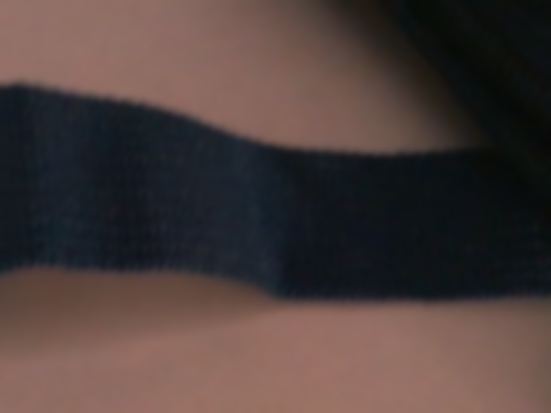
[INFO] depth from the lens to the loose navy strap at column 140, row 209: 0.099 m
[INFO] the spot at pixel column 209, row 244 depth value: 0.104 m
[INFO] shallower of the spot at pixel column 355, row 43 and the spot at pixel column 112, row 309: The spot at pixel column 112, row 309
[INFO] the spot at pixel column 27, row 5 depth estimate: 0.128 m
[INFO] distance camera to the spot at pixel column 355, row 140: 0.131 m
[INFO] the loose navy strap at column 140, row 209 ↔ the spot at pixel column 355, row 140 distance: 0.045 m
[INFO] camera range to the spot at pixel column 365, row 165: 0.128 m
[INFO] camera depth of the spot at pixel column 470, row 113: 0.128 m
